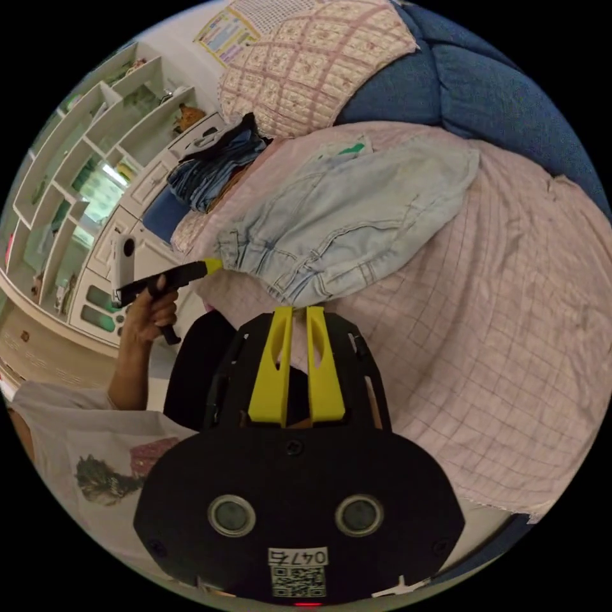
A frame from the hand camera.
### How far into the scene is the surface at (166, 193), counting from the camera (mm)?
968 millimeters

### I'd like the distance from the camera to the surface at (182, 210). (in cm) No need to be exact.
113 centimeters

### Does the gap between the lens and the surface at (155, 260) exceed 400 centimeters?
no

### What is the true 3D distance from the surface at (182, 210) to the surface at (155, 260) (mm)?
838 millimeters

